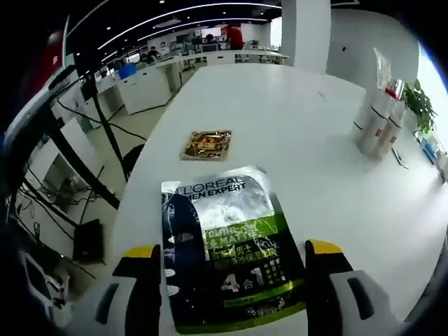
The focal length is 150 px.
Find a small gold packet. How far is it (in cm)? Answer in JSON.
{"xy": [206, 144], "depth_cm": 20.2}
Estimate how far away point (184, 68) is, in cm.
366.5
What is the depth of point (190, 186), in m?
0.156
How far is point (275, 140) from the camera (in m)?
0.201
